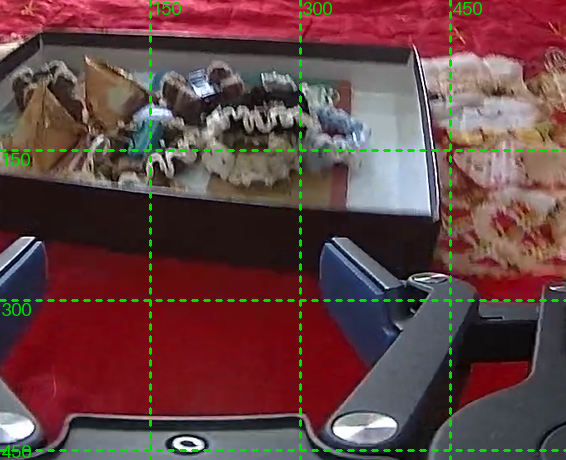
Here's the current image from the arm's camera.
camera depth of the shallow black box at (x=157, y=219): 30.5cm.
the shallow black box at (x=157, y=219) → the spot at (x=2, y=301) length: 20.9cm.
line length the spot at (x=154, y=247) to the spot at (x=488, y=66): 33.2cm.
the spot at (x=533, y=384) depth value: 6.7cm.
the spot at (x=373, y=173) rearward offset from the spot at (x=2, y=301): 27.9cm.
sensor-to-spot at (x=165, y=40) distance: 47.2cm.
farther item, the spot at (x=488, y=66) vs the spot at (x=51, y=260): The spot at (x=488, y=66).
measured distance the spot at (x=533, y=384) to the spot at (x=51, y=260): 28.8cm.
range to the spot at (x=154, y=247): 31.6cm.
